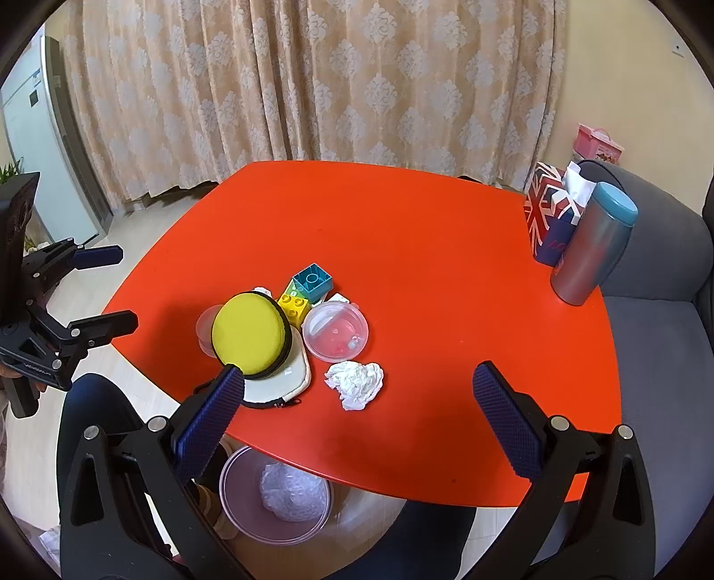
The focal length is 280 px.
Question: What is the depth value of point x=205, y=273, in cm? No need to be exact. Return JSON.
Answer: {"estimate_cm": 34}

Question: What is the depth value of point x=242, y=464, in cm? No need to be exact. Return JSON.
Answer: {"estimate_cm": 44}

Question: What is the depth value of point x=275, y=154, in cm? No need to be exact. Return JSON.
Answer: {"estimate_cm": 113}

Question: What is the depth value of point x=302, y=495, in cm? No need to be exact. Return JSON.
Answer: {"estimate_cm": 49}

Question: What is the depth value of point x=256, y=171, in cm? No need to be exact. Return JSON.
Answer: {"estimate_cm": 55}

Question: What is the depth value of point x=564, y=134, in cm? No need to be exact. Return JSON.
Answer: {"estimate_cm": 88}

